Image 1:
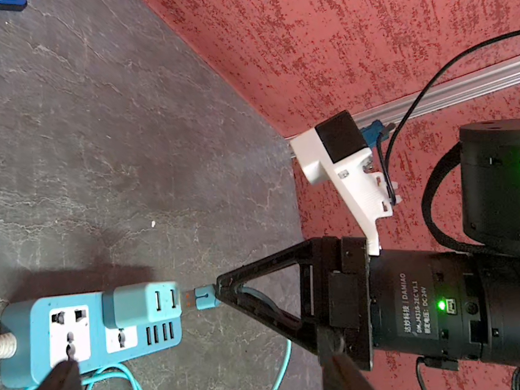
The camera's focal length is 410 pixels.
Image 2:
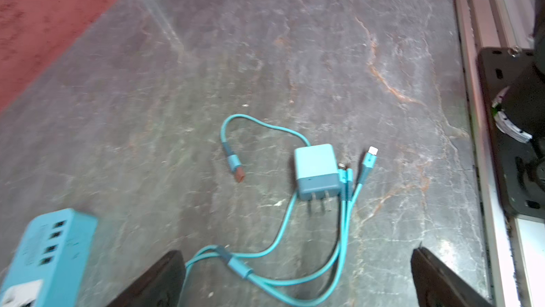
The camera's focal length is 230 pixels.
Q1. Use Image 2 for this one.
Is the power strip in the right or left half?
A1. Left

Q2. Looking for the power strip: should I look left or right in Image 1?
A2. Left

